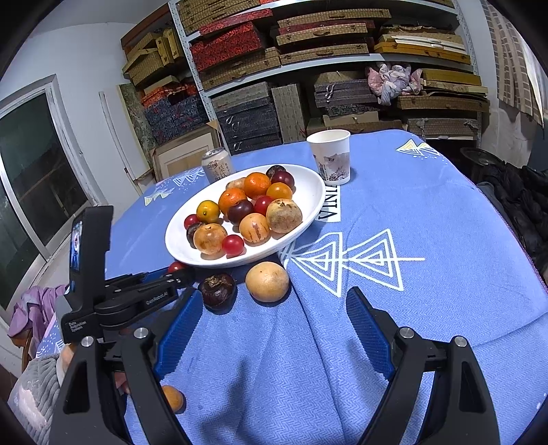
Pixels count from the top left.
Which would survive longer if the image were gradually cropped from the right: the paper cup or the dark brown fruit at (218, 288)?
The dark brown fruit.
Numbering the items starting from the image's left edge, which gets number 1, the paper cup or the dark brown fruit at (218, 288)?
The dark brown fruit.
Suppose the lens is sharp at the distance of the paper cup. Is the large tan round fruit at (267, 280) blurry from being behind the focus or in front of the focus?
In front of the focus.
